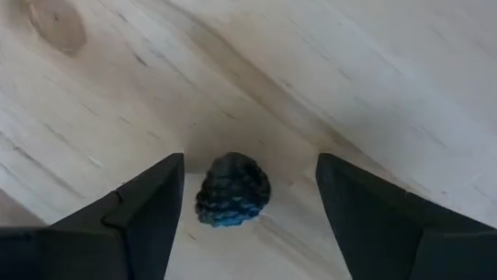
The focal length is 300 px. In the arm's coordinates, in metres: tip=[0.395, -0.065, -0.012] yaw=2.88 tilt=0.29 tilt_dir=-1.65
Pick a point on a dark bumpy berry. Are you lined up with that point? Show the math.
Dark bumpy berry: at (232, 190)
Going straight down, the gripper lands at: (257, 168)
Offset right in the picture ≈ -0.007 m
Offset up in the picture ≈ -0.003 m
Picture right, in the arm's axes = (cos(yaw), sin(yaw)) = (cos(2.88), sin(2.88)) = (-0.966, 0.259)
Picture up, in the arm's axes = (-sin(yaw), cos(yaw)) = (-0.259, -0.966)
Move = offset right × picture right + offset up × picture up = -0.007 × (-0.966, 0.259) + (-0.003) × (-0.259, -0.966) = (0.008, 0.001) m
New position = tip + move = (0.395, -0.065) + (0.008, 0.001) = (0.403, -0.064) m
Length of the move = √(0.008² + 0.001²) = 0.008 m
Lined up (within 0.02 m)? 0.008 < 0.02, so yes
